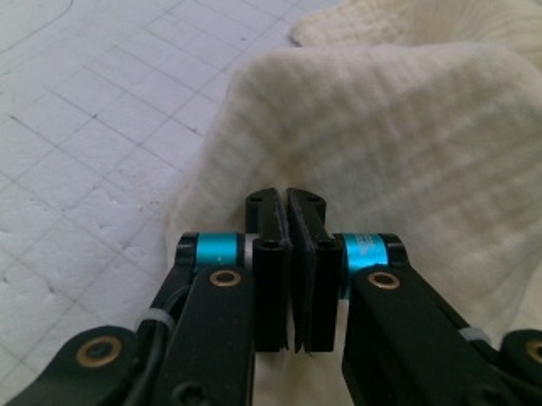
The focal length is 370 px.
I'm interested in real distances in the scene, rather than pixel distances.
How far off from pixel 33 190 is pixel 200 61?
0.317 feet

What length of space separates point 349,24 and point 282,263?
0.18m

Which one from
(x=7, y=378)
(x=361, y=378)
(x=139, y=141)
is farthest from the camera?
(x=139, y=141)

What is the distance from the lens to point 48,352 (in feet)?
0.33

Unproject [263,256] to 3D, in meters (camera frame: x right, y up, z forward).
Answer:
(-0.002, -0.011, 0.079)

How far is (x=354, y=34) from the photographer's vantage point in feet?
0.69

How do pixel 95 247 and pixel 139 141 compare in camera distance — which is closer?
pixel 95 247

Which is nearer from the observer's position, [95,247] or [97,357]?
[97,357]

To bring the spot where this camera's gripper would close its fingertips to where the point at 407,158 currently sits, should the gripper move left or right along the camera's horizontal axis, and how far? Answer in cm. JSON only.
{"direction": "right", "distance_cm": 4.1}

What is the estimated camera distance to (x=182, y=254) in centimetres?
8.5

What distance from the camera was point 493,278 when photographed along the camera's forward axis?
0.11m

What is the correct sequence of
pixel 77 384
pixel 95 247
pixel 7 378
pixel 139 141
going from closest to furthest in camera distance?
pixel 77 384, pixel 7 378, pixel 95 247, pixel 139 141

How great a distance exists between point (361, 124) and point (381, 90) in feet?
0.04

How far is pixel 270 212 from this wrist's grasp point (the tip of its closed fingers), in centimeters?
1.9

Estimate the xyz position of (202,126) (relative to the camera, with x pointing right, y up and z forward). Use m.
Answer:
(-0.029, 0.033, 0.155)

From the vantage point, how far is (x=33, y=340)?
0.10 metres

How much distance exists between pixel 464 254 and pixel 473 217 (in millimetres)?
11

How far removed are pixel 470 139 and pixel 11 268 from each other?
146mm

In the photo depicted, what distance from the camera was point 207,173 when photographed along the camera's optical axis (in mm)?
123

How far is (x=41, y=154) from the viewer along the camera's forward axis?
13.2 centimetres

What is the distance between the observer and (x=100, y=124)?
0.475 ft

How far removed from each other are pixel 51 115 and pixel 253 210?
99 millimetres

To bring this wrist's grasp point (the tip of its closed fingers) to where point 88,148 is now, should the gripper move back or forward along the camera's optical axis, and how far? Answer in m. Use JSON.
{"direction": "forward", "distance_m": 0.024}

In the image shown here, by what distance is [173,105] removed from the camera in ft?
0.52

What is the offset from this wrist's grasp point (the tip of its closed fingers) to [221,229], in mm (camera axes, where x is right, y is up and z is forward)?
(-18, -1, 6)

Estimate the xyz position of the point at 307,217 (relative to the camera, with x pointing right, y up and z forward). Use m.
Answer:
(0.009, -0.004, 0.093)

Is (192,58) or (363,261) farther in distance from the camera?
(192,58)
